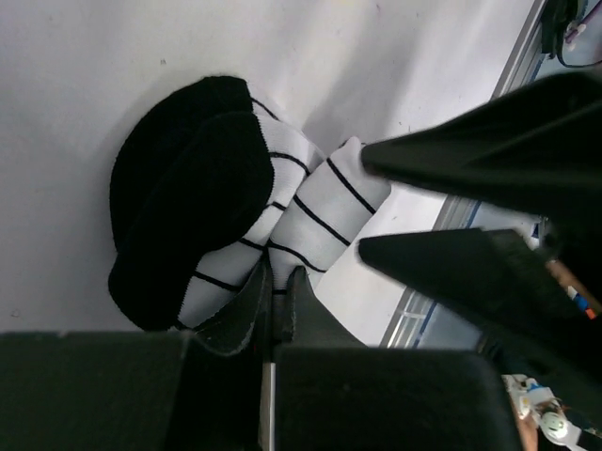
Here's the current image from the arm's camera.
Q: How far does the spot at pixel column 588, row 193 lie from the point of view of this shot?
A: 3.7 inches
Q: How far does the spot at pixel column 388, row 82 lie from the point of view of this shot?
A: 7.5 inches
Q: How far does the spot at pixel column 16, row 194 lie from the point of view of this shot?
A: 3.4 inches
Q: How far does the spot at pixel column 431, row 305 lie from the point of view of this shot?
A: 14.5 inches
